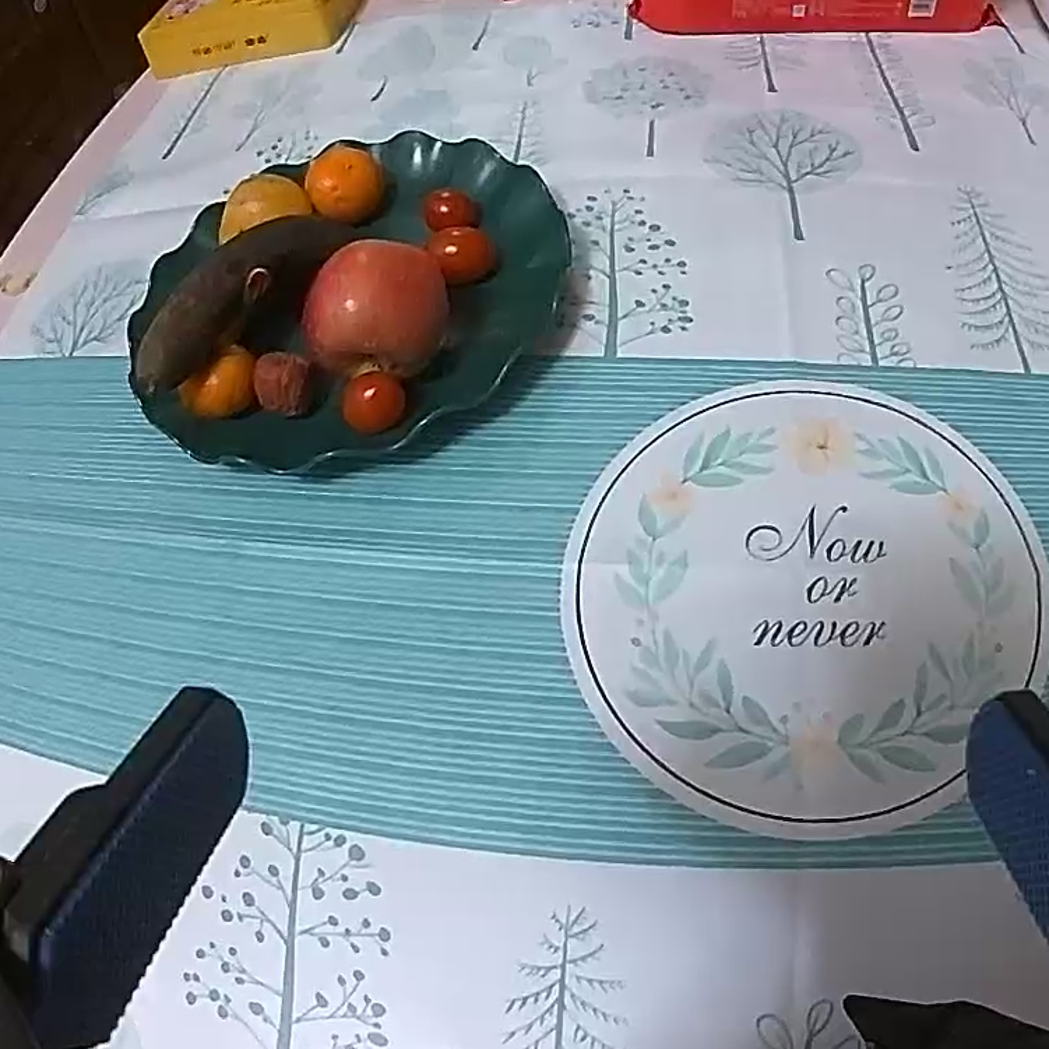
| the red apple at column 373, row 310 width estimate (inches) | 2.5 |
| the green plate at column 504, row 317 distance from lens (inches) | 16.3 |
